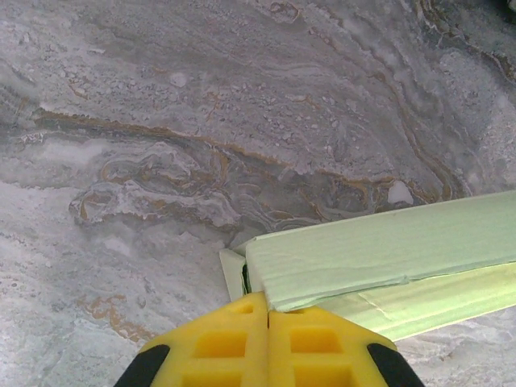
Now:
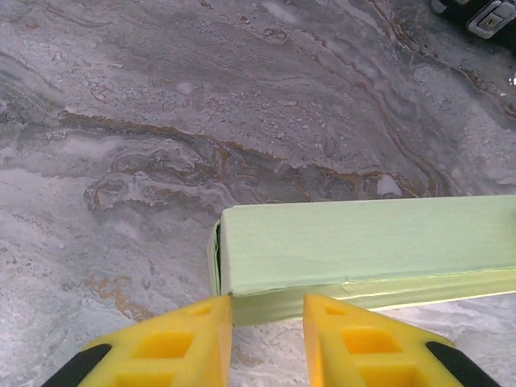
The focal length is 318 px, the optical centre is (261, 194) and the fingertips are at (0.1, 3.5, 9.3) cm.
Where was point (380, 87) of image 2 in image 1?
[400, 78]
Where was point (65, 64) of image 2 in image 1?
[36, 49]
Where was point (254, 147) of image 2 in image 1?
[257, 150]
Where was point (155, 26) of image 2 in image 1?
[142, 0]
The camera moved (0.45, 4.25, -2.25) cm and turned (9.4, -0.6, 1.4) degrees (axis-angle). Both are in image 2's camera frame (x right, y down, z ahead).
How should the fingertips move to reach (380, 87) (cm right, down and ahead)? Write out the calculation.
In image 1: (400, 78)
Lens distortion: small
Without the rotation = (400, 78) rotated by (-9.4, 0.6, -1.4) degrees = (395, 131)
Disparity in y = 131 − 87 = 44 px
Pixels from centre = 131 − 194 = -63 px
Depth = (focal length × move down − pixels from centre × move ahead) ÷ disparity = (318 × 4.25 − (-63) × (-2.25)) ÷ 44 = (1351.5 − 141.75) ÷ 44 = 1209.75 ÷ 44 = 27.5 cm
Right of the camera = (x − centre x) × depth ÷ focal length = (380 − 261) × 27.5 ÷ 318 = 10.3 cm
Down from the camera = (y − centre y) × depth ÷ focal length = (87 − 194) × 27.5 ÷ 318 = -9.3 cm
Offset = (right, down, depth) − fingertips = (10.3, -9.3, 27.5) − (0.1, 3.5, 9.3) = (10.2, -12.8, 18.2) cm
Would closing now pinch that exact spot? no
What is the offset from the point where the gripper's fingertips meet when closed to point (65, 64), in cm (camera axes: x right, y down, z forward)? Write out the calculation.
In image 1: (36, 49)
Lens distortion: small
Without the rotation = (36, 49) rotated by (-9.4, 0.6, -1.4) degrees = (51, 114)
Disparity in y = 114 − 64 = 50 px
Pixels from centre = 114 − 194 = -80 px
Depth = (focal length × move down − pixels from centre × move ahead) ÷ disparity = (318 × 4.25 − (-80) × (-2.25)) ÷ 50 = (1351.5 − 180) ÷ 50 = 1171.5 ÷ 50 = 23.4 cm
Right of the camera ≈ -14.7 cm
Down from the camera ≈ -9.7 cm
Offset = (right, down, depth) − fingertips = (-14.7, -9.7, 23.4) − (0.1, 3.5, 9.3) = (-14.8, -13.2, 14.1) cm
Would closing now pinch that exact spot? no
